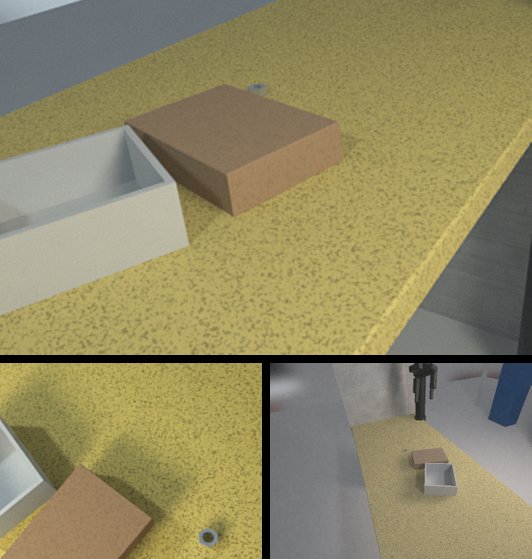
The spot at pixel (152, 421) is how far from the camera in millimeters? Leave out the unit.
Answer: 445
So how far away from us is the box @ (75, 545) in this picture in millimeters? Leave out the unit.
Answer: 356
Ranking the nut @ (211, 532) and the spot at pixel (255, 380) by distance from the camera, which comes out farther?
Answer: spot at pixel (255, 380)
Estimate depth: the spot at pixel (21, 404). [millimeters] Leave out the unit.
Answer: 491
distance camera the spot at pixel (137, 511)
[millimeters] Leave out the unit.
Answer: 361
